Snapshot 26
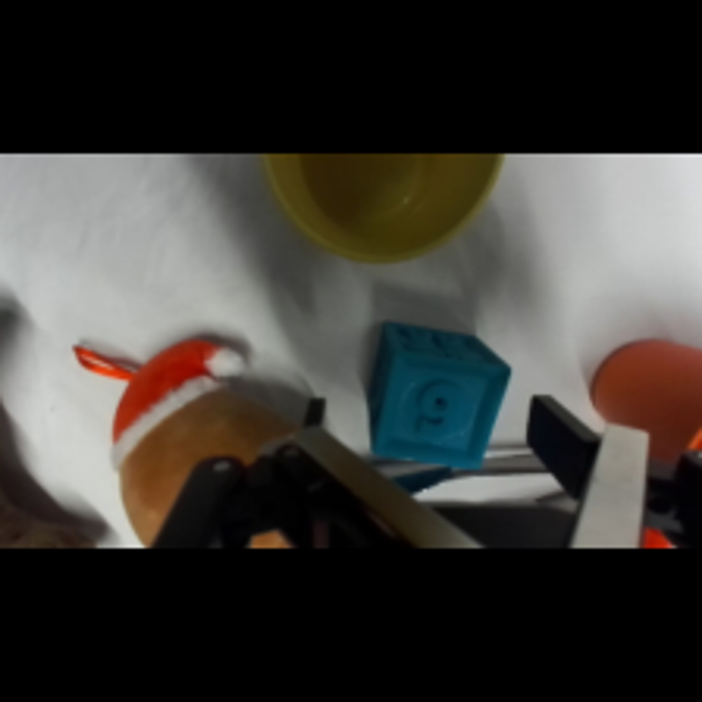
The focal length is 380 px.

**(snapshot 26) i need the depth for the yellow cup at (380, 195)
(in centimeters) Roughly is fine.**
19

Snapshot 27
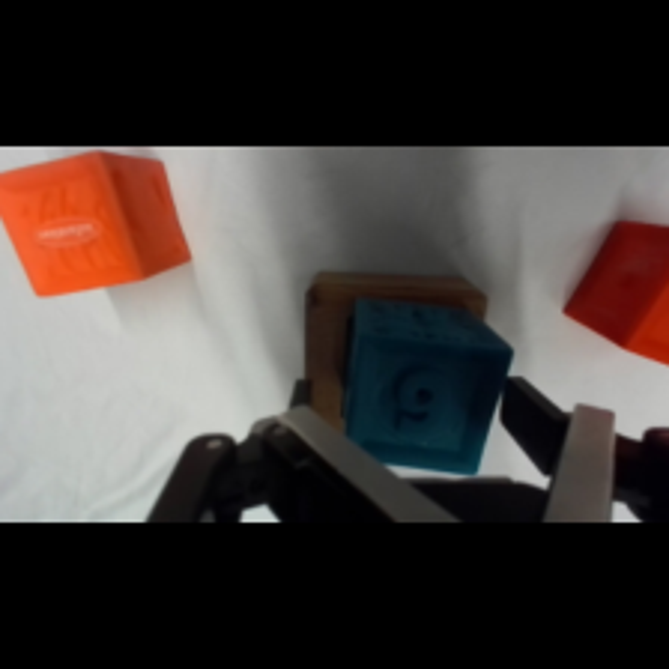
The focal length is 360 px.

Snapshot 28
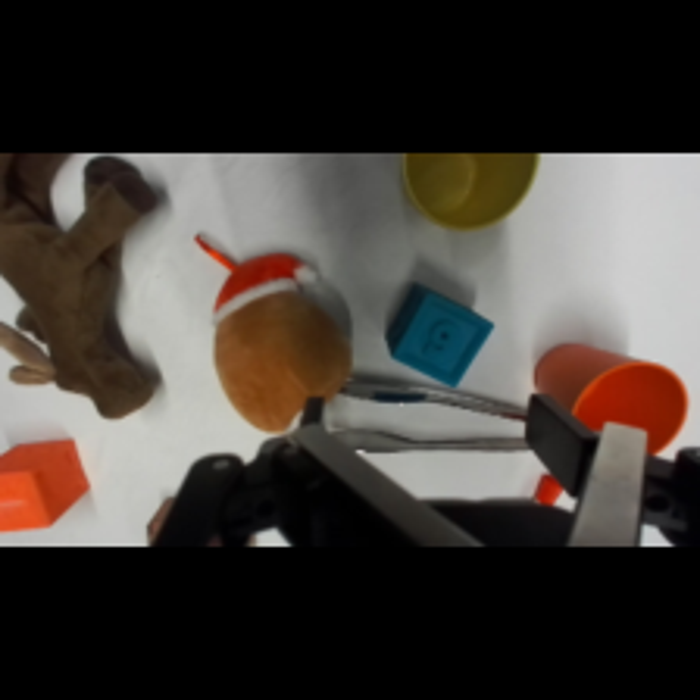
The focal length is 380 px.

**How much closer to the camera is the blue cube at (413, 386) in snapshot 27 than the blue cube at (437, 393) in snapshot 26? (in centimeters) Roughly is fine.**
4

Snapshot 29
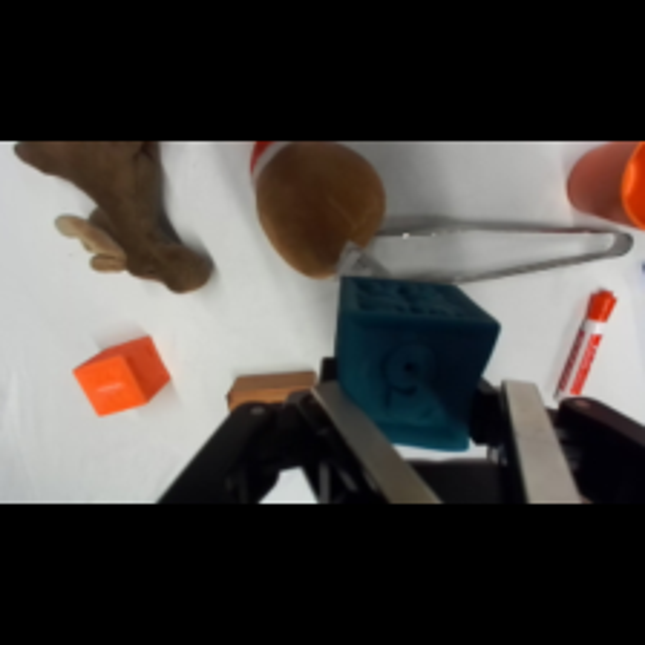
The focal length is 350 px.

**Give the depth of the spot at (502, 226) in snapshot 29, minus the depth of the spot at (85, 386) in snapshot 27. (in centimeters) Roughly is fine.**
8

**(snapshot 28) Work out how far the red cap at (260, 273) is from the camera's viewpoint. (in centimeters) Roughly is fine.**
28

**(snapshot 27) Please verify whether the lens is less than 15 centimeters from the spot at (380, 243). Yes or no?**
No.

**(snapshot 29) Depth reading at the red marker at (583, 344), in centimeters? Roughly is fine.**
34

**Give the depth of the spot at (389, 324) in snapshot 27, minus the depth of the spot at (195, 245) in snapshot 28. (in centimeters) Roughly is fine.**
-16

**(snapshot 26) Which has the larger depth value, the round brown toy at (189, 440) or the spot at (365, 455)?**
spot at (365, 455)

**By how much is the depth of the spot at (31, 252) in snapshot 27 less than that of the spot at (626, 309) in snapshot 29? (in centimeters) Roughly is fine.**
18

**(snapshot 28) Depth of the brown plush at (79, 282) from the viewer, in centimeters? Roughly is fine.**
27

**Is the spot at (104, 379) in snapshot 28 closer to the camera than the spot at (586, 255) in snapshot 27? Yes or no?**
No.

